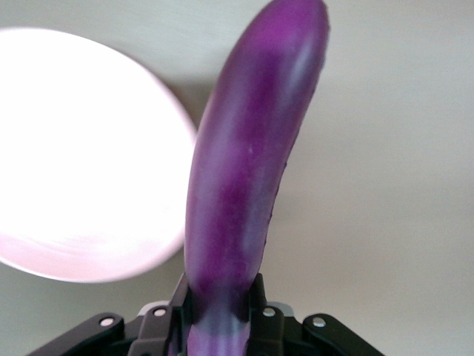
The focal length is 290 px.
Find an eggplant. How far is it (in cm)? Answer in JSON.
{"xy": [265, 85], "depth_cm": 9.7}
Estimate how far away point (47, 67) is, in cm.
19.7
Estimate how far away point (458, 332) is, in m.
0.357
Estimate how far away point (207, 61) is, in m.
0.219
